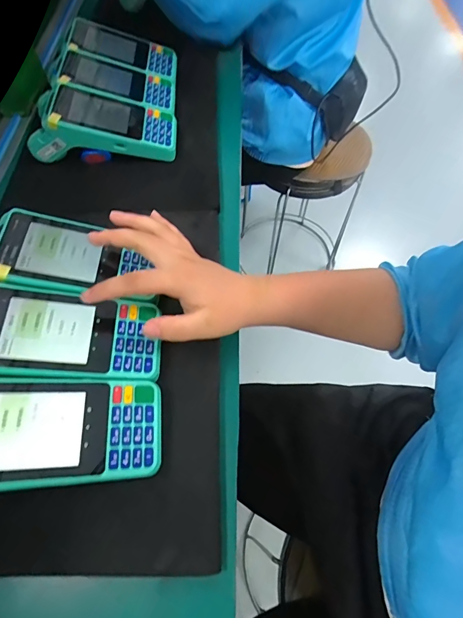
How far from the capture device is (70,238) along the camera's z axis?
1.124ft

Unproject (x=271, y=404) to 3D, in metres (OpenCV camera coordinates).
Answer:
(0.055, 0.132, 0.500)

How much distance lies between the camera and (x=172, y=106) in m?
0.495

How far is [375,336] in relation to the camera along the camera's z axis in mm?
378

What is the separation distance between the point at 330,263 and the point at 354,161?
42.4 centimetres

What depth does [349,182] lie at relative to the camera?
0.943 metres

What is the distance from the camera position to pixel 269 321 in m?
0.338

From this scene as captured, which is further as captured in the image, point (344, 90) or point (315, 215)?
point (315, 215)

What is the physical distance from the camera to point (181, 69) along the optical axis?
544mm

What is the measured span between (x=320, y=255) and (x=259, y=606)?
1.198 m

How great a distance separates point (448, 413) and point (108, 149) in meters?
0.442

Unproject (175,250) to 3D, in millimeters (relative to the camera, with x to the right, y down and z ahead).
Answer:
(-49, -51, 319)

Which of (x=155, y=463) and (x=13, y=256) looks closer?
(x=155, y=463)

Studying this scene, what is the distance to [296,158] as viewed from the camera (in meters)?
0.794

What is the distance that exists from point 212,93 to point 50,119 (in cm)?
24.4

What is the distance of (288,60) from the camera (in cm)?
66.2

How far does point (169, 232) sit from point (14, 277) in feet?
0.451

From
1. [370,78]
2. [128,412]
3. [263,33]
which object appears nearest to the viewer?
[128,412]

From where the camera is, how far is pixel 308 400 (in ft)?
1.636

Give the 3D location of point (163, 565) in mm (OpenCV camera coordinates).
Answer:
(-48, 182, 256)

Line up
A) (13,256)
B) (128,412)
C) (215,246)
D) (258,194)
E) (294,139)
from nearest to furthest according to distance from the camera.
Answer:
1. (128,412)
2. (13,256)
3. (215,246)
4. (294,139)
5. (258,194)

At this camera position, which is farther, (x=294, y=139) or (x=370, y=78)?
(x=370, y=78)

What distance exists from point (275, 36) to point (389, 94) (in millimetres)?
406
